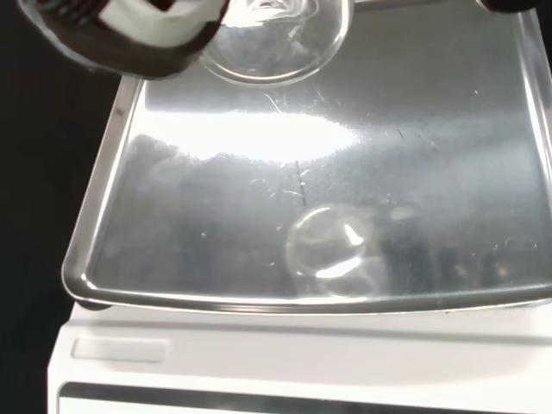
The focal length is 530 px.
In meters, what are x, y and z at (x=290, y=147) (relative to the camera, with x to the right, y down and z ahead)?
(0.005, -0.026, 0.222)

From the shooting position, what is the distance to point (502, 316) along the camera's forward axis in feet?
0.595

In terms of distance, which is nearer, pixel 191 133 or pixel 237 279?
pixel 237 279

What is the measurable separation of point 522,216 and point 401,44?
3.85 inches

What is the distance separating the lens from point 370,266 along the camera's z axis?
18.6 cm

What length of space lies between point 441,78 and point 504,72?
0.025 metres

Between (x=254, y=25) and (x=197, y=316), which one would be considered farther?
(x=254, y=25)

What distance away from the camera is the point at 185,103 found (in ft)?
0.812

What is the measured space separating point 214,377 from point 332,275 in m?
0.057

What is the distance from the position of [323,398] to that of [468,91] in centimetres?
13.3

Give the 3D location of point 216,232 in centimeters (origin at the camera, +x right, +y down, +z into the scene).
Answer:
(-2.5, 1.0, 20.8)

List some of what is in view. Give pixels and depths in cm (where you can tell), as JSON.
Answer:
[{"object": "beaker", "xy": [276, 39]}, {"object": "pan", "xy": [344, 173], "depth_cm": 20.9}]

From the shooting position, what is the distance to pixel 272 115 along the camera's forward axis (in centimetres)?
23.3

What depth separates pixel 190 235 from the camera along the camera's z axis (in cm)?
20.9

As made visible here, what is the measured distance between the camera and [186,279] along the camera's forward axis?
199mm

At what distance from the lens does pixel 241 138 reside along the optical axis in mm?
230

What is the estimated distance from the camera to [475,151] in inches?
7.91
